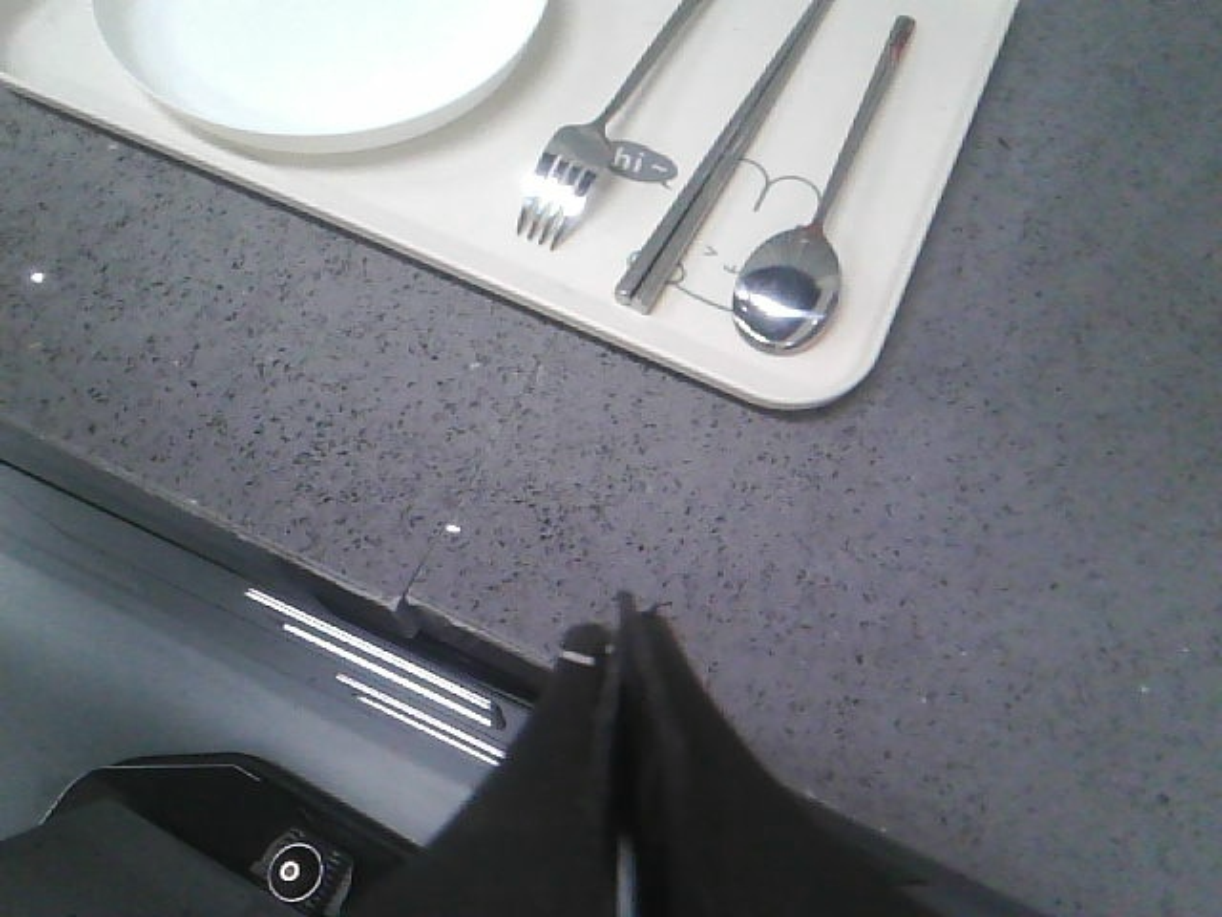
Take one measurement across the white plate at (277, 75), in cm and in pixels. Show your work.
Actual span ~ 14.4 cm
Edges: (134, 76), (505, 76)
Apparent span = 505 - 134 = 371 px
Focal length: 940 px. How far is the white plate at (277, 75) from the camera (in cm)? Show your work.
Depth = focal length * actual span / apparent span = 940 * 14.4 / 371 = 36.5 cm
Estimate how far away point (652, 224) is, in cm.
36.1
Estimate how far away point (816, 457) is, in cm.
32.1
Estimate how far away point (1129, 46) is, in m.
0.413
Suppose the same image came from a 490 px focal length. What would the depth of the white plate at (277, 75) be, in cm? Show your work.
Depth = focal length * actual span / apparent span = 490 * 14.4 / 371 = 19.0 cm
